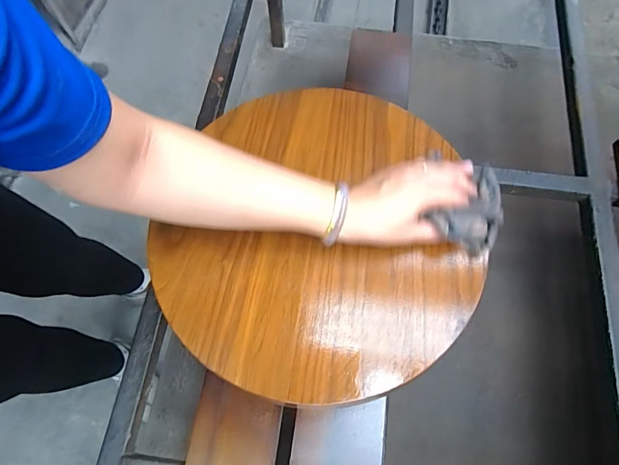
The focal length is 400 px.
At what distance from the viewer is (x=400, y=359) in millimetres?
439

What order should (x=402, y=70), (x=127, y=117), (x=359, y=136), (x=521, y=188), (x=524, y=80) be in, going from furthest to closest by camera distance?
(x=524, y=80) > (x=402, y=70) > (x=521, y=188) > (x=359, y=136) > (x=127, y=117)

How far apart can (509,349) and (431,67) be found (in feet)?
2.259

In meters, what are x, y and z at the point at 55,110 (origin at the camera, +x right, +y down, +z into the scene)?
(-0.171, -0.082, 0.272)

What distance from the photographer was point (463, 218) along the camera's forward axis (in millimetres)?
448

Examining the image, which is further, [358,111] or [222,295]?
[358,111]

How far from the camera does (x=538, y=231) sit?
818 millimetres

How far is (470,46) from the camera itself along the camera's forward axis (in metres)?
1.038

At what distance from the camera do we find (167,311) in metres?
0.467

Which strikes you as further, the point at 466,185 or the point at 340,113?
the point at 340,113

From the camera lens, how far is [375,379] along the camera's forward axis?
432mm

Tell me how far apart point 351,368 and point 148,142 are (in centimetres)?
30.5

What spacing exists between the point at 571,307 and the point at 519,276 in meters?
0.100

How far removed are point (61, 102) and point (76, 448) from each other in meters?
1.128

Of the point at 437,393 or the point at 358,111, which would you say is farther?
the point at 437,393

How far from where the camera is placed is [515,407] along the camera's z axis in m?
0.691

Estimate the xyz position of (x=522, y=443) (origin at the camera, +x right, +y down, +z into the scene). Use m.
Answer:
(0.346, 0.343, 0.658)

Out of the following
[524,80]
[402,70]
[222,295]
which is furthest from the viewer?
[524,80]

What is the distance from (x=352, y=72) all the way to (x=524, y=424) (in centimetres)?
66.7

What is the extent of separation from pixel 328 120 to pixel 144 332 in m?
0.388

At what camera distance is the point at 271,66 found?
1.040m

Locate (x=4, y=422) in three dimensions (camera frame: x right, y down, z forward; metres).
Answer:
(-0.804, 0.501, 1.065)

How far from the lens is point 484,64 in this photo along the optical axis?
1.013m
